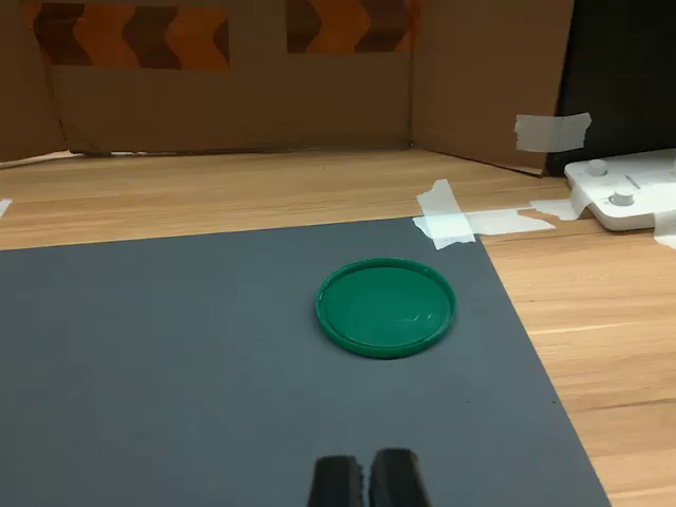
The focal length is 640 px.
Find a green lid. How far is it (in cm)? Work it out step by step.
Pixel: (385, 308)
Endpoints: (316, 308), (455, 308)
Size in pixels = 455 − 316 = 139 px
Physical size ≈ 8.7 cm
Distance = focal length × physical size ÷ size in pixels = 640 × 8.7 ÷ 139 = 40.1 cm
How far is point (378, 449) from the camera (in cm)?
32.2
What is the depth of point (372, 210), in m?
0.507
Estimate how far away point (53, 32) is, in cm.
54.1
